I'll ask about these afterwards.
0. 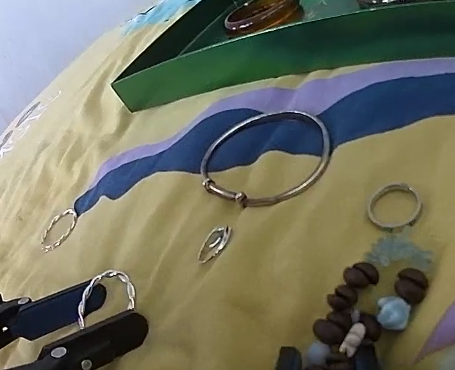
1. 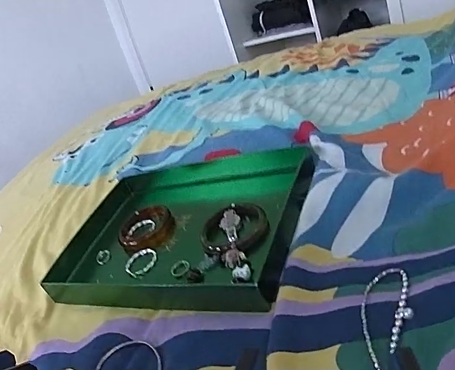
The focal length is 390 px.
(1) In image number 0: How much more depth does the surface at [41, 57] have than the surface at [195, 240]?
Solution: 160.6 centimeters
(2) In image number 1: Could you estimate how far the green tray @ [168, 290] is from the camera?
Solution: 33.8 centimeters
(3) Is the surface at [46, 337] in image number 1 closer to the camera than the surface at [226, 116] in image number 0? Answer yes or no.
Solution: No
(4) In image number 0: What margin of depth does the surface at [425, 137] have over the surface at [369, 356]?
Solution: 5.6 centimeters
